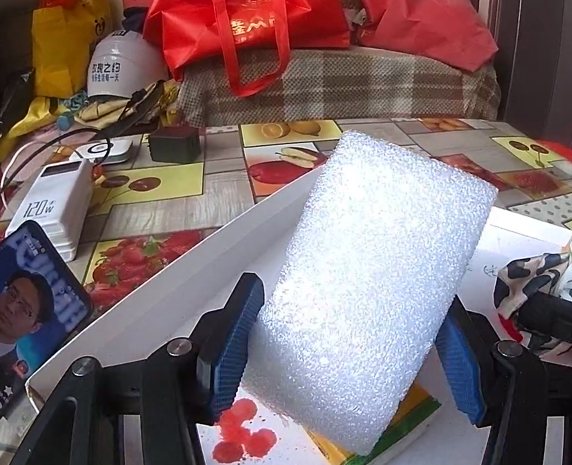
1. nearer the camera? the spot at pixel column 485, row 321 or the spot at pixel column 121, row 257
[A] the spot at pixel column 485, row 321
[B] the spot at pixel column 121, row 257
[A]
2. Along the optical axis, what's the offset from the spot at pixel column 405, row 284 to the spot at pixel column 459, row 460?
[A] 6 cm
[B] 4 cm
[C] 10 cm
[D] 17 cm
[B]
3. For the log: distance between the spot at pixel column 121, row 257 and the spot at pixel column 566, row 194?
[A] 31 cm
[B] 19 cm
[C] 89 cm
[D] 53 cm
[D]
4. The spot at pixel column 219, row 265 is less than 60 cm from camera, true?
[A] Yes
[B] No
[A]
5. What is the depth value of the spot at pixel column 279, row 305?
[A] 10 cm
[B] 22 cm
[A]
